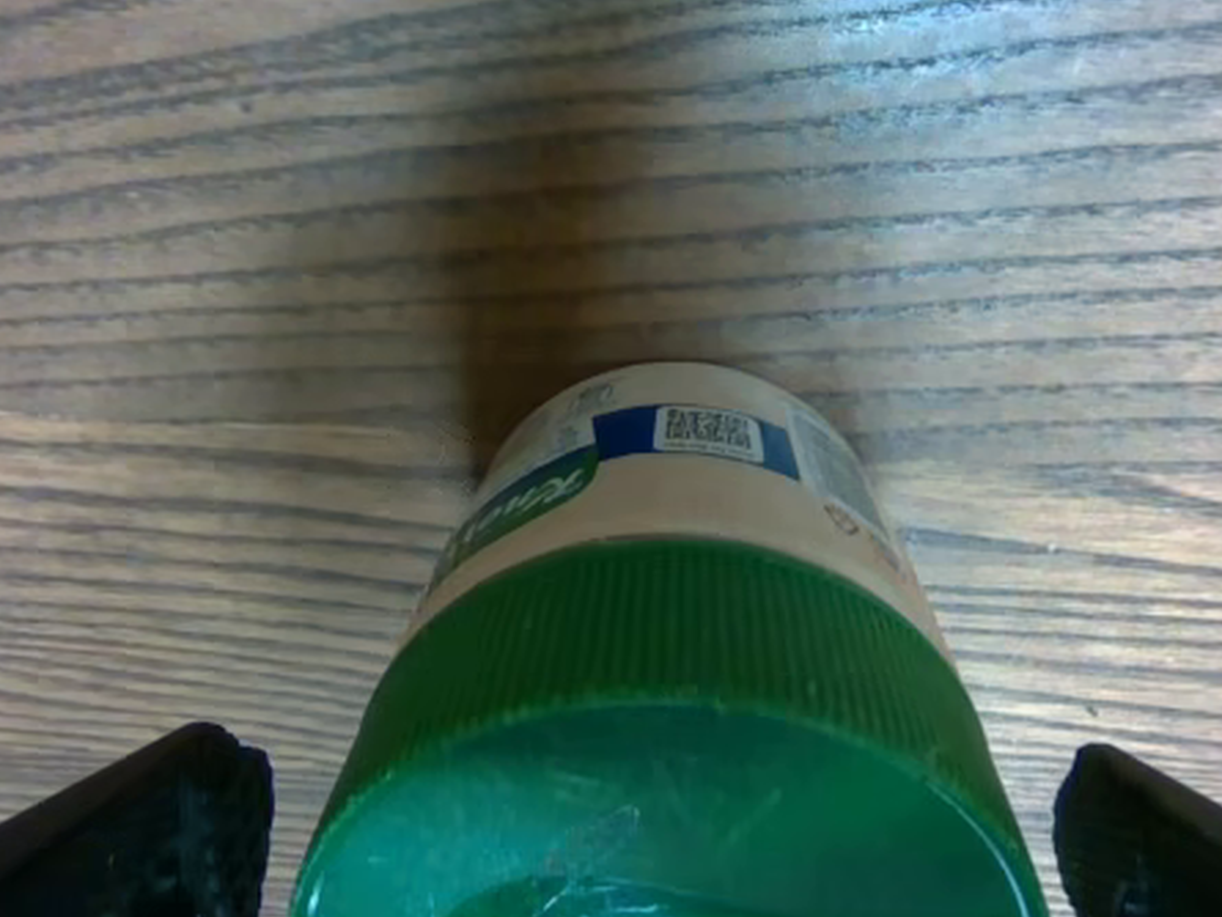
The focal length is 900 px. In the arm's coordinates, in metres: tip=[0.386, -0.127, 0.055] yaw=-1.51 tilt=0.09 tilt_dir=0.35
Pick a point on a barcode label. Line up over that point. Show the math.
Barcode label: at (693, 432)
Spot straight below the gripper: (648, 782)
Offset right in the image: about 0.004 m
Offset up in the image: about 0.030 m
Image right, in the arm's axes = (cos(yaw), sin(yaw)) = (cos(-1.51), sin(-1.51)) = (0.061, -0.998)
Image up, in the arm's axes = (-sin(yaw), cos(yaw)) = (0.998, 0.061)
Move = offset right * image right + offset up * image up = 0.004 * (0.061, -0.998) + 0.030 * (0.998, 0.061) = (0.030, -0.002) m
New position = tip + move = (0.386, -0.127) + (0.030, -0.002) = (0.416, -0.129) m
Distance to move = sqrt(0.030^2 + (-0.002)^2) = 0.030 m
Lined up before moving (within 0.02 m)? 0.030 >= 0.02, so no
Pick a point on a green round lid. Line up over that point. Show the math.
Green round lid: at (668, 770)
Spot straight below the gripper: (648, 782)
Offset right in the image: about 0.002 m
Offset up in the image: about 0.020 m
Image right, in the arm's axes = (cos(yaw), sin(yaw)) = (cos(-1.51), sin(-1.51)) = (0.061, -0.998)
Image up, in the arm's axes = (-sin(yaw), cos(yaw)) = (0.998, 0.061)
Move = offset right * image right + offset up * image up = 0.002 * (0.061, -0.998) + 0.020 * (0.998, 0.061) = (0.020, -0.001) m
New position = tip + move = (0.386, -0.127) + (0.020, -0.001) = (0.406, -0.128) m
Distance to move = sqrt(0.020^2 + (-0.001)^2) = 0.02002 m
Lined up before moving (within 0.02 m)? 0.02002 >= 0.02, so no
